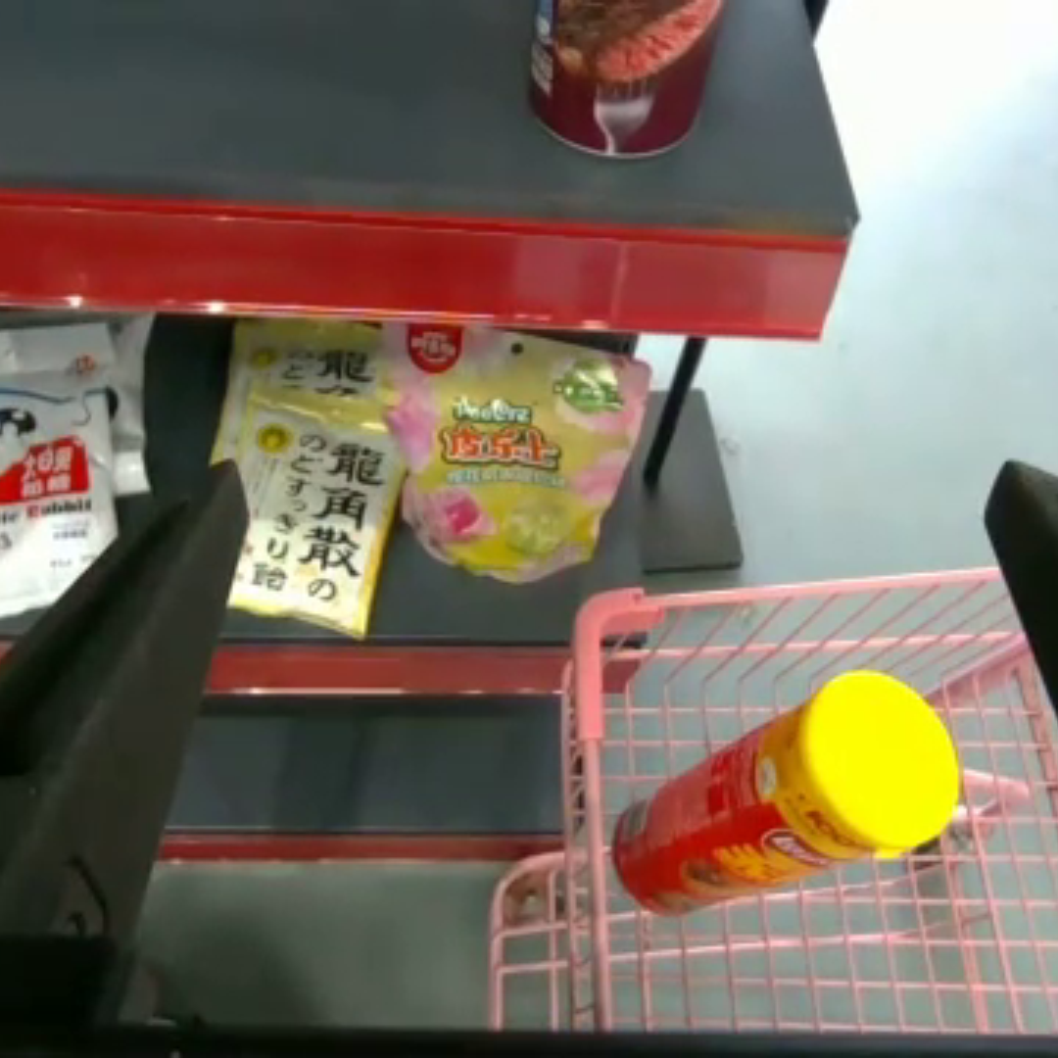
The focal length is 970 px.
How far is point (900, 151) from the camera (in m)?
1.867
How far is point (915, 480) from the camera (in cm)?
151.5
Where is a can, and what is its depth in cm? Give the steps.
Position in the image: (824, 792)
Edge pixels: (741, 736), (822, 869)
Apparent size = sqrt((822 - 741)^2 + (869 - 736)^2) = 156 px
True size ≈ 6.2 cm
Depth = focal length * true size / apparent size = 970 * 6.2 / 156 = 38.6 cm
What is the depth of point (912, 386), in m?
1.598
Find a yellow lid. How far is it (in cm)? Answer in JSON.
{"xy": [877, 750], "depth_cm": 37.3}
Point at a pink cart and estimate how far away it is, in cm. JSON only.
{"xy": [936, 959], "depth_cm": 111.6}
